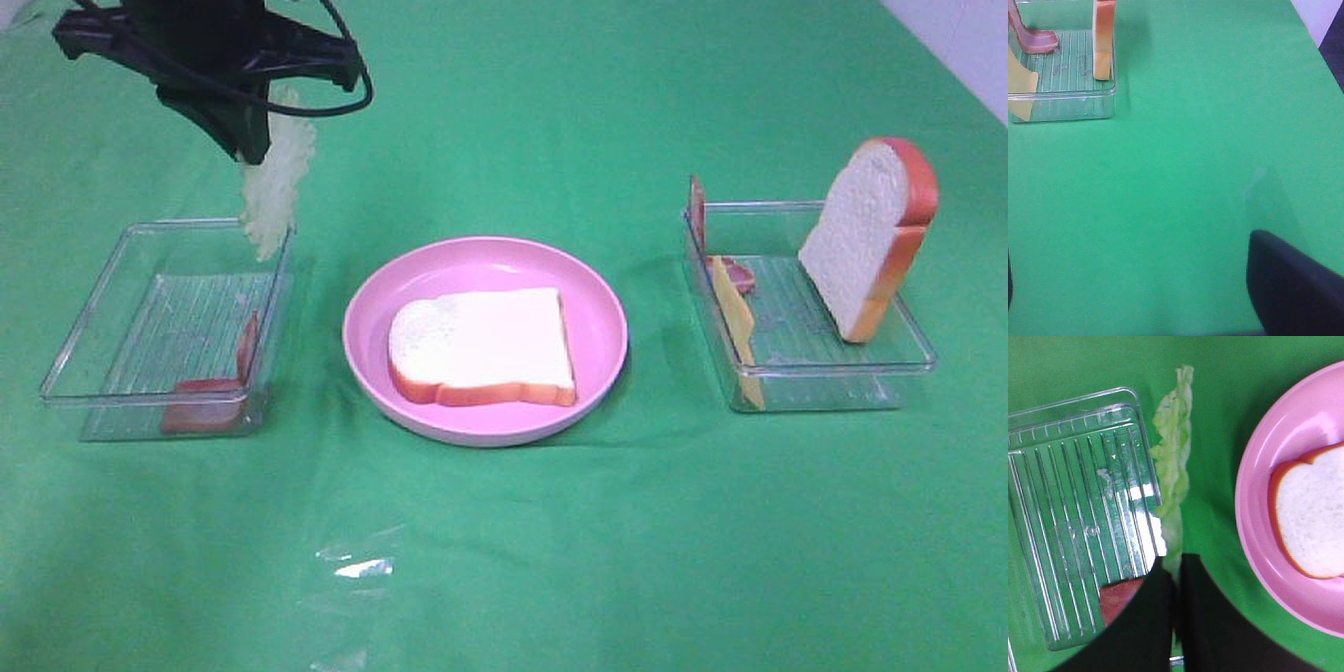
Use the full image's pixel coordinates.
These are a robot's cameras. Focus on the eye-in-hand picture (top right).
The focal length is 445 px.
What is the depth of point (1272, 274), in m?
0.107
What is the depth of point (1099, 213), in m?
0.376
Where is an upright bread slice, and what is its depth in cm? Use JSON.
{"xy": [1102, 38], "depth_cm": 40.1}
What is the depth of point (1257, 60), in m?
0.472
